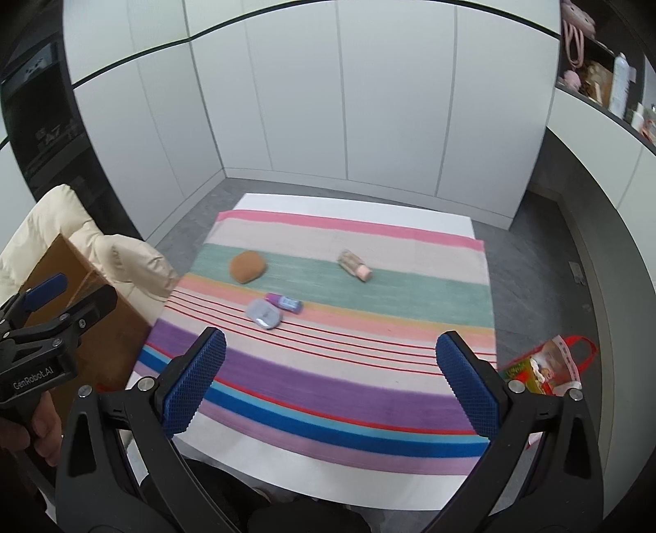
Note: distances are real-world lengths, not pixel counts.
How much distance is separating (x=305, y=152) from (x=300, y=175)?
161mm

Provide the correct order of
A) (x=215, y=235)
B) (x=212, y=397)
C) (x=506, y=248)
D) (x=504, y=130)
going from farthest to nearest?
(x=506, y=248)
(x=504, y=130)
(x=215, y=235)
(x=212, y=397)

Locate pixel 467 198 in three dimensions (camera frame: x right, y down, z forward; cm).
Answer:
(67.6, -29.1, 107.8)

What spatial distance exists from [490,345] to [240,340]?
37.6 centimetres

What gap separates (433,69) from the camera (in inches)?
28.22

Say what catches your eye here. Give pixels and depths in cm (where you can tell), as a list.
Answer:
- red-handled bag (550, 365)
- cream padded chair (62, 230)
- striped cloth (328, 369): 31.2 cm
- pale lilac case (265, 313): 36.3 cm
- open cardboard box (112, 355)
- pink-capped bottle (355, 266): 40.3 cm

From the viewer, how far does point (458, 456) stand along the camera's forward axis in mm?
209

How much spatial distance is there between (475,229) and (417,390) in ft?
3.533

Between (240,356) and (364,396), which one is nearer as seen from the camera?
(364,396)

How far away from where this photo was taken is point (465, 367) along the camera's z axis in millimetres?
75

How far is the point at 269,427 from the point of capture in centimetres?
26.1

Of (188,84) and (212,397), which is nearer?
(212,397)

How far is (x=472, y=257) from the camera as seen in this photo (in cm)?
41.7

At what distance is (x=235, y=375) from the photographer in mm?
309

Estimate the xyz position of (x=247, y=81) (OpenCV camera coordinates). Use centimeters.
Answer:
(-42.0, -91.5, 102.7)

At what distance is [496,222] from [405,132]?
65.5cm

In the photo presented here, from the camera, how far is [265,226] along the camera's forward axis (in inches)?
20.16

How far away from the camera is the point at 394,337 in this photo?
0.335 meters
